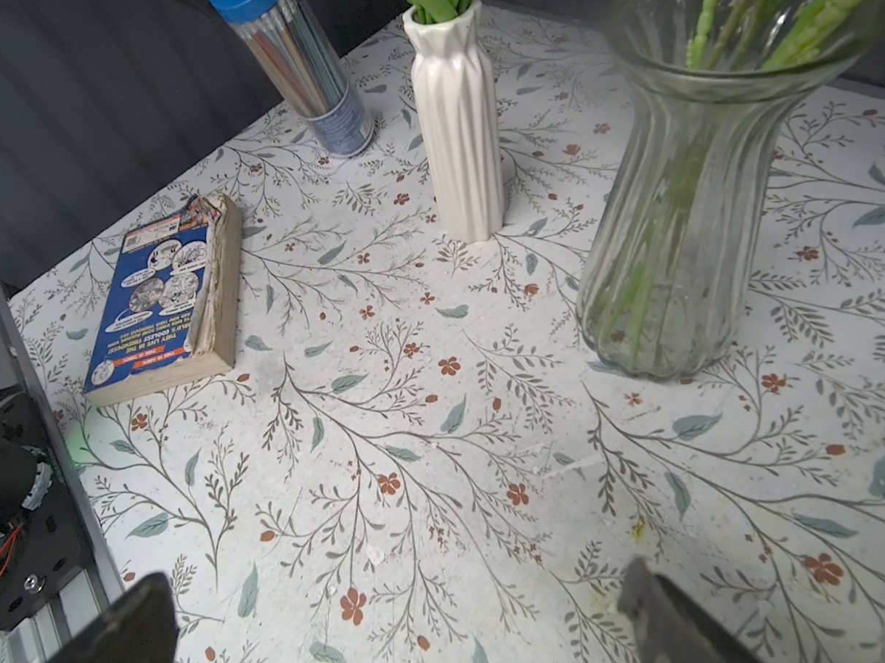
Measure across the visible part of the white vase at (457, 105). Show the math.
Real size ≈ 17.3 cm
Opposite edges: (443, 23), (481, 240)
Apparent size = √((481 − 443)² + (240 − 23)²) = 220 px
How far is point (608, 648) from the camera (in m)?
0.265
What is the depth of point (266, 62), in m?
0.426
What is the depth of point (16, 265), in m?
0.595
